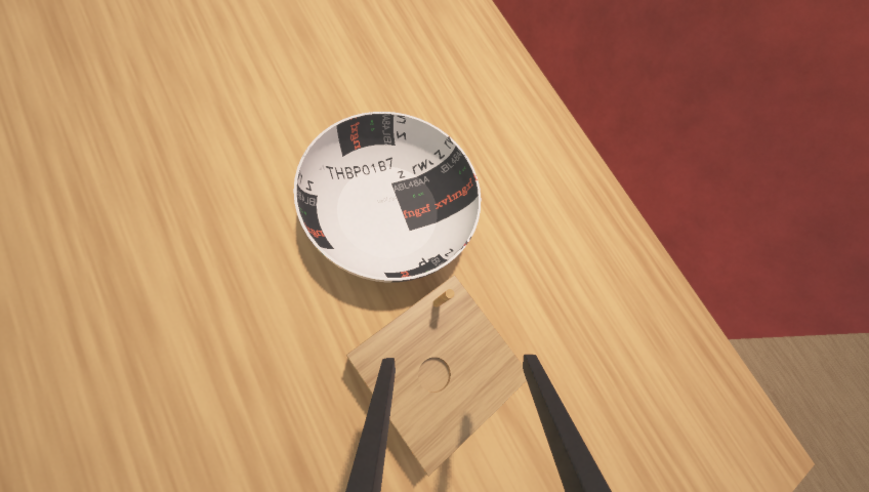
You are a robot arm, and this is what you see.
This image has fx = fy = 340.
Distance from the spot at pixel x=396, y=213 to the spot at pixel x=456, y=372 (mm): 133mm
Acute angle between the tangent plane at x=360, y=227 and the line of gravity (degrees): 90°
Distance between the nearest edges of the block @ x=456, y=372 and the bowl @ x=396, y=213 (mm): 9mm
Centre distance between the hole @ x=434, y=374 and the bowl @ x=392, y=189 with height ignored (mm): 129mm
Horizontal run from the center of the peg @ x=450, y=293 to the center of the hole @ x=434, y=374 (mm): 44mm
